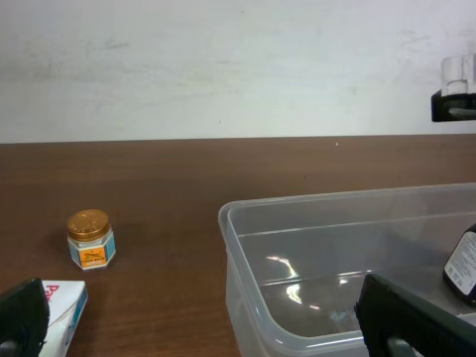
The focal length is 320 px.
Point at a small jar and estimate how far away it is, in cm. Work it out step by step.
Location: (91, 238)
Edges: (86, 211), (95, 267)
Span in pixels = sqrt((95 - 86)^2 + (267 - 211)^2) = 57 px
Real span ≈ 5.7 cm
Depth = focal length * real span / span in pixels = 320 * 5.7 / 57 = 32.0 cm
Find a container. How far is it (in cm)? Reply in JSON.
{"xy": [307, 242], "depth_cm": 29.6}
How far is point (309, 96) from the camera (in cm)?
62.9
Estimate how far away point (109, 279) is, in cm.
31.6
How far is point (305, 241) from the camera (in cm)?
29.5
